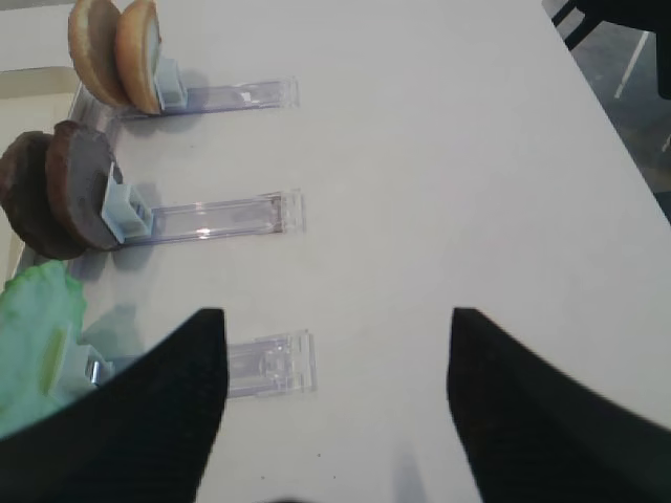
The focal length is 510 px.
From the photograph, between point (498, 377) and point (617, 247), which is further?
point (617, 247)

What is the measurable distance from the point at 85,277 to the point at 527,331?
315 mm

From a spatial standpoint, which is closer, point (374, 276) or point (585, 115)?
point (374, 276)

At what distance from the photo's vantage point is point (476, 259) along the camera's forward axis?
1.223 ft

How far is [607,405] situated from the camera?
0.255 ft

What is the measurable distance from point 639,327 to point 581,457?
32.3 centimetres

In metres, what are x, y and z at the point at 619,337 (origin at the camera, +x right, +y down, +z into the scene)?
(0.181, 0.066, 0.333)

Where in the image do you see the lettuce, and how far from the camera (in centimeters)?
[37, 326], 28.1 centimeters

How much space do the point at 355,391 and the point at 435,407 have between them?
0.161 ft

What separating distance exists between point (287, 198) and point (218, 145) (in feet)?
0.30

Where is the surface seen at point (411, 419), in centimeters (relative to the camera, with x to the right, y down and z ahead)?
(4.4, 11.0, 30.7)

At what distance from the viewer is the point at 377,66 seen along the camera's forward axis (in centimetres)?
51.3

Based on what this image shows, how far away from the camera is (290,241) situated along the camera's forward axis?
0.39 metres

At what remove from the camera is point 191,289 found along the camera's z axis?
36.8 cm

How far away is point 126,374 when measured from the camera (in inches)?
3.42

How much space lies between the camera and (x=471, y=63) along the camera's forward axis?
508 millimetres

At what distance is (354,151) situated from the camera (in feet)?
1.46

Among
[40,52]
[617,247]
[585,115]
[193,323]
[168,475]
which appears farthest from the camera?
[40,52]
